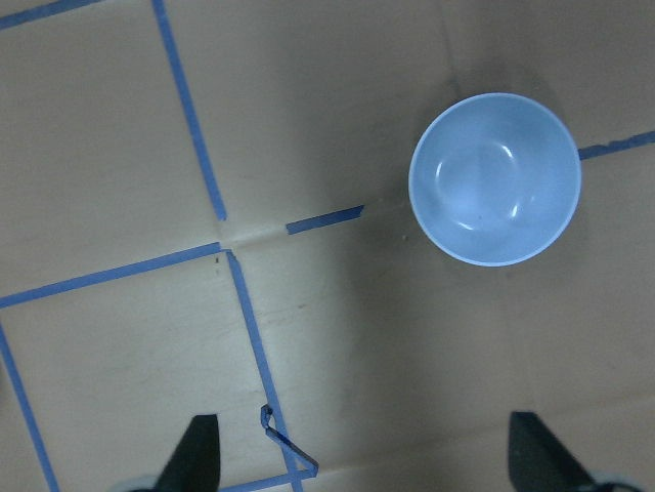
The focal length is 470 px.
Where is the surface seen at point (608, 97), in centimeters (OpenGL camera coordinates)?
(24.2, 13.1, -41.2)

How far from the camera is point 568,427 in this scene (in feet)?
1.486

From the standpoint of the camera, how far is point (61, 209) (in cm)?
43.2

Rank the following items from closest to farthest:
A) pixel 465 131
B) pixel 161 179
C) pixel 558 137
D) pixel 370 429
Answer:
1. pixel 558 137
2. pixel 465 131
3. pixel 161 179
4. pixel 370 429

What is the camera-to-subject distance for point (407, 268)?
1.427ft

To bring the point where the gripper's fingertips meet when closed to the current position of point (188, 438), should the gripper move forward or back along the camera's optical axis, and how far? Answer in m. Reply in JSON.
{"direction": "back", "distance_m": 0.032}

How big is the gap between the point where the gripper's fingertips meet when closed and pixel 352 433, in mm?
320

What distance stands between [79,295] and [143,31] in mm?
245

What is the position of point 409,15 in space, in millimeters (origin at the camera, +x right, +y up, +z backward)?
(68, 198, -405)

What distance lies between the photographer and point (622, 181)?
42.2cm

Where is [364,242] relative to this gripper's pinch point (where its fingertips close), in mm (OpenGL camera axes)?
(19, 63, -272)

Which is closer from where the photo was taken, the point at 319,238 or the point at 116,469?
the point at 319,238

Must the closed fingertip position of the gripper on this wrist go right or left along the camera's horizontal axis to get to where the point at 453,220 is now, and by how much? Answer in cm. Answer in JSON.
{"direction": "right", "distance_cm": 9.6}

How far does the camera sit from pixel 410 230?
0.431 metres

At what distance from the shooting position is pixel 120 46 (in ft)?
1.351

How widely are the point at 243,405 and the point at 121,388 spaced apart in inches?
4.63

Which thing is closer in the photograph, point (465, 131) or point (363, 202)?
point (465, 131)

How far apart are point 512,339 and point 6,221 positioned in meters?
0.479

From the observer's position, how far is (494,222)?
1.358ft

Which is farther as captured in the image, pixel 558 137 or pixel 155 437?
pixel 155 437

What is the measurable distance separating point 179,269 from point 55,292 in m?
0.119

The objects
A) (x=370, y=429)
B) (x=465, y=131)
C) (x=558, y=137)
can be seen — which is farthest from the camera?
(x=370, y=429)

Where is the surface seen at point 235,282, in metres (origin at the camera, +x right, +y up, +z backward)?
(-0.087, -0.032, -0.439)

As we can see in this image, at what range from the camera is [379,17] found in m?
0.406

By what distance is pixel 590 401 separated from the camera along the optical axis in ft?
1.473

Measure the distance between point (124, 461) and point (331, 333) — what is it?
0.792 ft

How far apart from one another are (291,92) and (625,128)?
295mm
